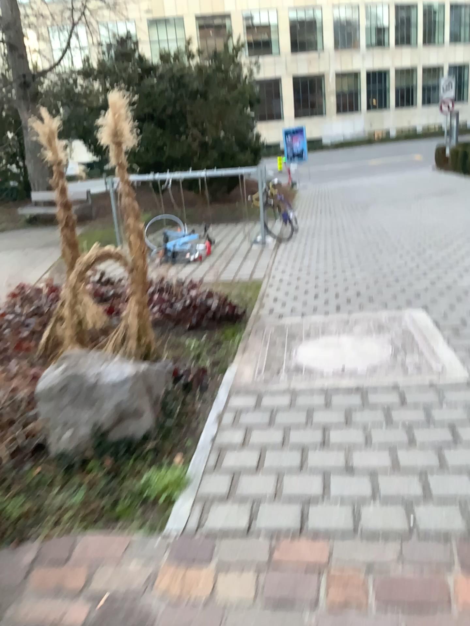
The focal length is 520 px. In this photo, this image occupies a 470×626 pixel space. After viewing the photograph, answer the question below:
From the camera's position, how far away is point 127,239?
339cm

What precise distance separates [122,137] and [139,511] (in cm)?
223

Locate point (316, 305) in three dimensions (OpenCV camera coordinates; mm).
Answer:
(738, -4, 4730)

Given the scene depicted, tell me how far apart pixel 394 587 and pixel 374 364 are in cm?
177

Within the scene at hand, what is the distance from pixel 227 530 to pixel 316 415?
3.00 feet

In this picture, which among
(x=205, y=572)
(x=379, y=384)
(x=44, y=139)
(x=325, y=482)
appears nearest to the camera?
(x=205, y=572)

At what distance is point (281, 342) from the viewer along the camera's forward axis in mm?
3963

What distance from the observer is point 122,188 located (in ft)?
10.9

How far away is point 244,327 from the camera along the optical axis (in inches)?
170

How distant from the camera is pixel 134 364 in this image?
2.65m

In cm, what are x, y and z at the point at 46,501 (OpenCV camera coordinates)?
(-81, 85, 228)

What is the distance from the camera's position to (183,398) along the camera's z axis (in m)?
2.98

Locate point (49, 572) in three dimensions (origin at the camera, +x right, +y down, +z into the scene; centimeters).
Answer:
(-68, 98, 194)

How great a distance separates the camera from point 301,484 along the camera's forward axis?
2.20 metres

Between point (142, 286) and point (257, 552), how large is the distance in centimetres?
204

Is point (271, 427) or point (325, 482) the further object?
point (271, 427)

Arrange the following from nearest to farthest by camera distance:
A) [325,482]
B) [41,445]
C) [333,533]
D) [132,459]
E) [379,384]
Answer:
[333,533] → [325,482] → [132,459] → [41,445] → [379,384]

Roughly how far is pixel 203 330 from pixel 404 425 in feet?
6.51

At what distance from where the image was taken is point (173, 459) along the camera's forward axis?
8.22 ft

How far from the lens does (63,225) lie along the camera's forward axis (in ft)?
12.4

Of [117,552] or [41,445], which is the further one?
[41,445]

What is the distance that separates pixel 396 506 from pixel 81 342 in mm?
2614
